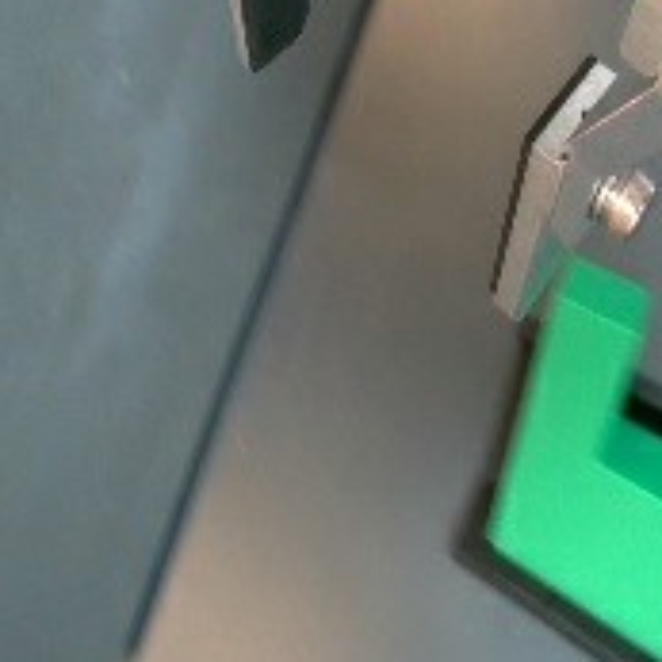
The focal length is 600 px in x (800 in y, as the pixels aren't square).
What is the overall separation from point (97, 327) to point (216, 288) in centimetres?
6.5

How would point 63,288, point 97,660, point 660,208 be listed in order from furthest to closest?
point 97,660 → point 63,288 → point 660,208

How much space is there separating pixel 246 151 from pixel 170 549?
17.8 centimetres

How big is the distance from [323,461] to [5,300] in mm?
175

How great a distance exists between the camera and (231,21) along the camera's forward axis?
1.082 ft

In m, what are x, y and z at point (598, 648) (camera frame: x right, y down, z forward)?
(0.108, 0.096, 0.244)

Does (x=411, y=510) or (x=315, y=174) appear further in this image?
(x=315, y=174)

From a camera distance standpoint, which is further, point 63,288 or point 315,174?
point 315,174

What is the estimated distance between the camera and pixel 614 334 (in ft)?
0.676

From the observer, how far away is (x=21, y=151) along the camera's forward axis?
0.991 ft

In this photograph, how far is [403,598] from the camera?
0.308m

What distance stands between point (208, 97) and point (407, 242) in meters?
0.127

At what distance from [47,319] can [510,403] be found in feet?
0.786

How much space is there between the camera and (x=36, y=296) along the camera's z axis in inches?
12.30

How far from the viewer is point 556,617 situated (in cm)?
25.0

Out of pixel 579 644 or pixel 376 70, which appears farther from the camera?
pixel 376 70

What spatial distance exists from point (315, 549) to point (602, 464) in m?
0.157

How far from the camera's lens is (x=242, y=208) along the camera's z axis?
344 mm

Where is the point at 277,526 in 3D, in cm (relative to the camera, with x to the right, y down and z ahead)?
(-2.9, 8.0, 33.5)

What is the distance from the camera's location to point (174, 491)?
0.347 m

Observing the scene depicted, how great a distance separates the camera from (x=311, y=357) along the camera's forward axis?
34.2cm

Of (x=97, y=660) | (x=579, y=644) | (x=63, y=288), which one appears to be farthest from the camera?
(x=97, y=660)

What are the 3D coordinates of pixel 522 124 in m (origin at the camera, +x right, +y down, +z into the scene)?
(0.105, -0.085, 0.319)
